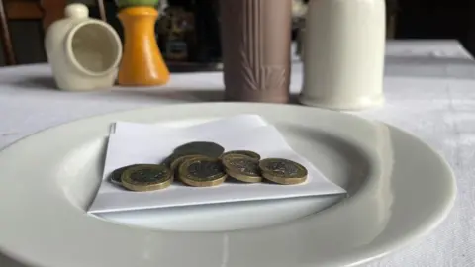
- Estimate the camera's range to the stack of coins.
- Roughly 14.0 inches from the viewpoint.
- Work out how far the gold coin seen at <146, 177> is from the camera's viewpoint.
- Estimated at 13.7 inches.
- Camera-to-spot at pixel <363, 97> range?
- Looks like 19.2 inches.
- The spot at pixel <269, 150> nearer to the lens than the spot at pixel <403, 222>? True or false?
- False.
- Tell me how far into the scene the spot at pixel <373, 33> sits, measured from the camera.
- Depth: 18.8 inches.
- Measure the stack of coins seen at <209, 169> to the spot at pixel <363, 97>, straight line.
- ~6.5 inches
